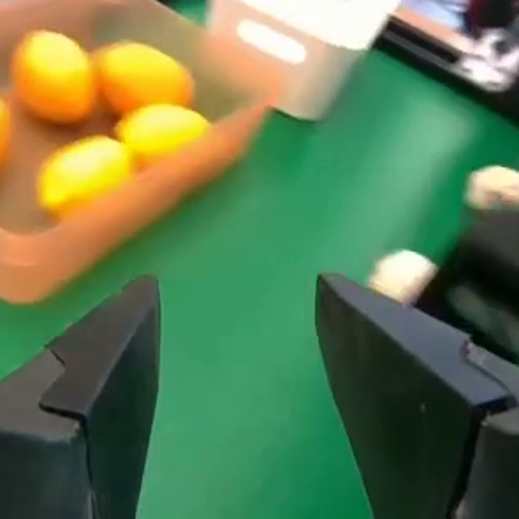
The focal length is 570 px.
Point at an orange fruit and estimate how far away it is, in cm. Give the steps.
Location: (145, 78)
Edge pixels: (99, 80), (187, 70)
Size in pixels = sqrt((187 - 99)^2 + (80 - 70)^2) = 89 px
Real size ≈ 6.5 cm
Depth = focal length * real size / size in pixels = 570 * 6.5 / 89 = 41.6 cm
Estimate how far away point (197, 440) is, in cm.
28.2
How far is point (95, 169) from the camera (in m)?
0.340
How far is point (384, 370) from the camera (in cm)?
7.7
